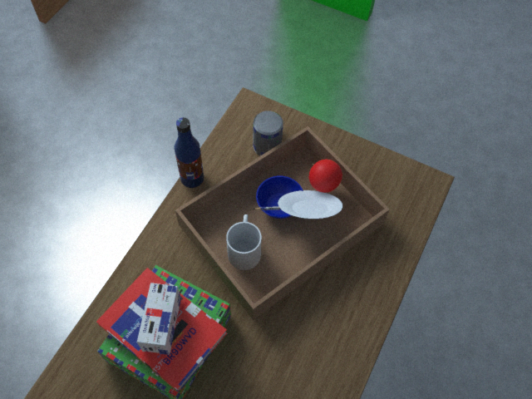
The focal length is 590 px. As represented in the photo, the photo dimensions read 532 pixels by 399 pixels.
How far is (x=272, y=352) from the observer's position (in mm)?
1282

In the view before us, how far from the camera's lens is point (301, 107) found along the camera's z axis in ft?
8.74

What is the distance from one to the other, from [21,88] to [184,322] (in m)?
1.92

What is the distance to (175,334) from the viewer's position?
118.8 centimetres

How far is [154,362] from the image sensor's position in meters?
1.16

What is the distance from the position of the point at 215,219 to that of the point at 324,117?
133.2 centimetres

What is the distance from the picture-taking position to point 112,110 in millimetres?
2636

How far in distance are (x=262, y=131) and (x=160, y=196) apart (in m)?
1.09

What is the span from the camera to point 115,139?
8.397ft

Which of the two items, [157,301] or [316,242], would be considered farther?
[316,242]

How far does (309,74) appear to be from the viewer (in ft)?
9.06

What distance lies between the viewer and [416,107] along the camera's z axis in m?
2.68

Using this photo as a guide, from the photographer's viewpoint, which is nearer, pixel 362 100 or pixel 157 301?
pixel 157 301

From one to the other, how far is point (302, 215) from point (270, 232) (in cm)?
13.0

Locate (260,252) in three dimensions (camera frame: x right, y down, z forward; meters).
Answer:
(-0.012, 0.122, 1.356)

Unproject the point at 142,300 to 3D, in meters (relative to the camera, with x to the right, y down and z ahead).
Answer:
(-0.256, 0.210, 1.222)

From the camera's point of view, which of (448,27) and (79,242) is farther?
(448,27)

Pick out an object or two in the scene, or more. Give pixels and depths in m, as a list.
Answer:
- plate [310,204]: 1.388 m
- can [267,131]: 1.436 m
